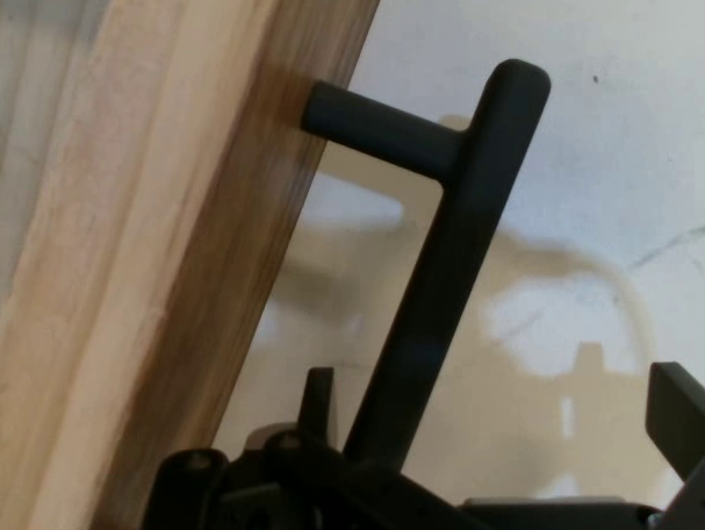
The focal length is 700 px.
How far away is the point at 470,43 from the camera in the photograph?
0.238 metres

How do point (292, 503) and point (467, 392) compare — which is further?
point (467, 392)

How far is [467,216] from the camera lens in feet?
0.552

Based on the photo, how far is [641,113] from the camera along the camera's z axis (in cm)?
23.3

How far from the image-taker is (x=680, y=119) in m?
0.232

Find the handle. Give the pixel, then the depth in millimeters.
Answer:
(453, 252), 170 millimeters

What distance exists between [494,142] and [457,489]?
12.9 cm

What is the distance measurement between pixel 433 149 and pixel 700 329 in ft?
0.406

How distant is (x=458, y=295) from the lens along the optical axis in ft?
0.563

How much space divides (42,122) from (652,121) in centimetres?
20.8

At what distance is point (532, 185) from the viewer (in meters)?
0.237

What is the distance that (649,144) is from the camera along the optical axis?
23.3cm

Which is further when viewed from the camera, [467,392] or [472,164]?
[467,392]

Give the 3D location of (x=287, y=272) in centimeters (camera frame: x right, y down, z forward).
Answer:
(-2.3, 0.3, 24.4)

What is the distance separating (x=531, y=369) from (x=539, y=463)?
0.104ft

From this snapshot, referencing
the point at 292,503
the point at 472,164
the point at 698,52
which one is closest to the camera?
the point at 292,503

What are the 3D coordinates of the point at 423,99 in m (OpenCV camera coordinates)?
(0.024, -0.057, 0.240)

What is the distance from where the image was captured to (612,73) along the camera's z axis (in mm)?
234
